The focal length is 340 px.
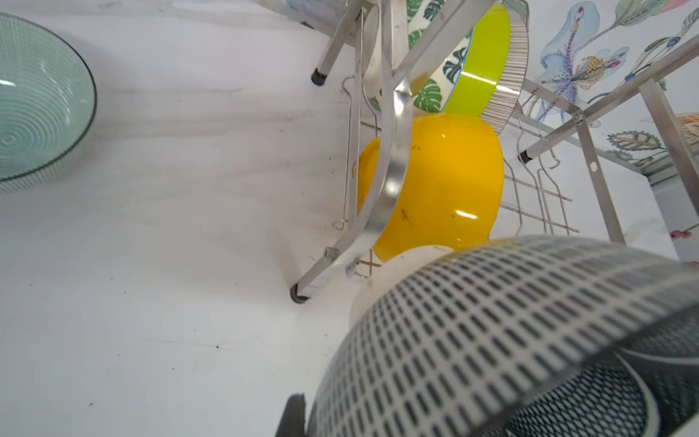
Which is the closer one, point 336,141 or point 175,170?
point 175,170

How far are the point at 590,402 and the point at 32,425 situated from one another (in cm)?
26.9

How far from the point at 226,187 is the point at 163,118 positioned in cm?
7.8

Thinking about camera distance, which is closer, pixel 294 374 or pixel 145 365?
pixel 145 365

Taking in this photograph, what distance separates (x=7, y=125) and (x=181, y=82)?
0.432 ft

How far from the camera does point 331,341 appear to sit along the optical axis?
27.4 cm

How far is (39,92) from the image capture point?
215 mm

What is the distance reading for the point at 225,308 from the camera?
0.244m

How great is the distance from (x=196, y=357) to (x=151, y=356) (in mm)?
28

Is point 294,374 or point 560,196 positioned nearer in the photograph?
point 294,374

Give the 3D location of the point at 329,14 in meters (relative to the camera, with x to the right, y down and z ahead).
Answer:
(-0.029, -0.250, 0.448)

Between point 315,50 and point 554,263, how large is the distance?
0.392 metres

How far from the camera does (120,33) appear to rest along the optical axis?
29.0 centimetres

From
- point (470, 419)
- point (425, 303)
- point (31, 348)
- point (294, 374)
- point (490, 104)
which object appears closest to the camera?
point (470, 419)

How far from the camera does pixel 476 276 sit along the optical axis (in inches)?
2.66

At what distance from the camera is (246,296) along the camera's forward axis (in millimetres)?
255

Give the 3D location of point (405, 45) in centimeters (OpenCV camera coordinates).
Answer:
(3.1, -9.2, 19.9)

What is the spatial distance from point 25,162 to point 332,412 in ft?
0.876

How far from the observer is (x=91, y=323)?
202 millimetres

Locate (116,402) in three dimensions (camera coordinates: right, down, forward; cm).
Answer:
(-14.5, 10.6, 19.4)

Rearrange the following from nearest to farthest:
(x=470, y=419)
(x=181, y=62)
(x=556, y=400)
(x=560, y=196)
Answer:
1. (x=470, y=419)
2. (x=556, y=400)
3. (x=181, y=62)
4. (x=560, y=196)

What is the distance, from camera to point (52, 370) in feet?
0.607

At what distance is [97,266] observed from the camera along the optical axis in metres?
0.216
